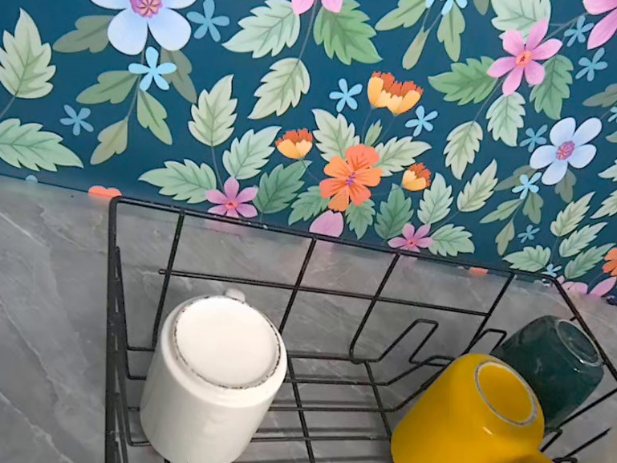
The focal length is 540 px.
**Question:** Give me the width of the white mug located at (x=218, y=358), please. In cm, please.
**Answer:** Maybe 7.6 cm.

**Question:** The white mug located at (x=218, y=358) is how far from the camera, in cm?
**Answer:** Roughly 33.3 cm.

